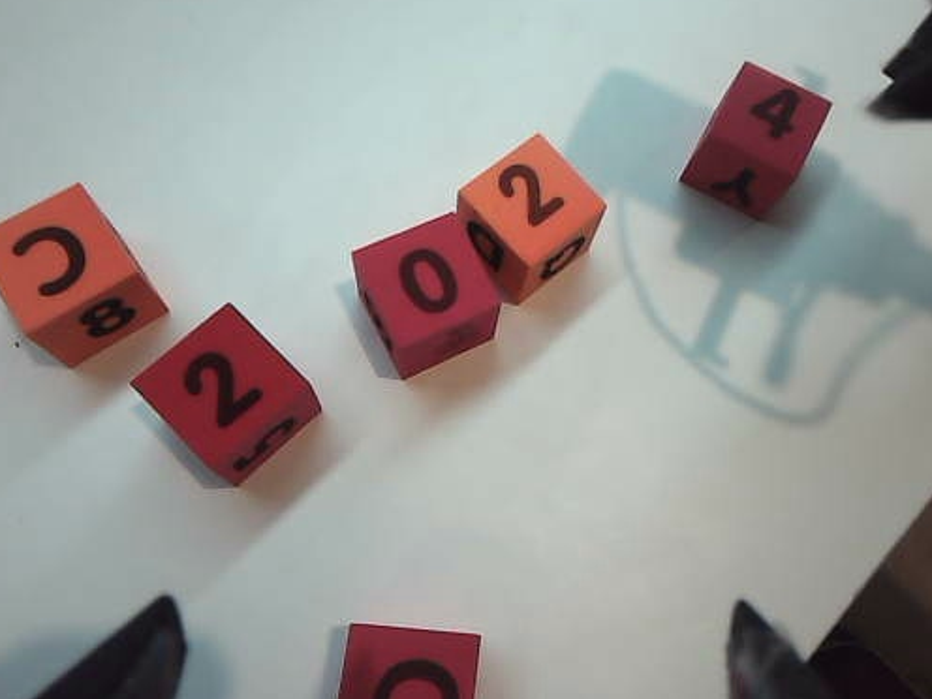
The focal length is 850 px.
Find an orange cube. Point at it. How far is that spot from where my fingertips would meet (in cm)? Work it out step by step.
Where the fingertips would meet: at (451, 631), depth ≈ 9.5 cm
Orange cube: at (528, 211), depth ≈ 39.5 cm
Ahead = object depth - fingertip depth = 39.5 - 9.5 = 30.0 cm
Right of the fingertips ≈ 0.6 cm
Down from the fingertips ≈ -7.4 cm
Distance = sqrt(ahead^2 + right^2 + down^2) = sqrt(30.0^2 + 0.6^2 + (-7.4)^2) = 30.9 cm
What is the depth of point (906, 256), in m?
0.47
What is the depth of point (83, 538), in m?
0.37
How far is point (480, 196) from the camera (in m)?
0.40
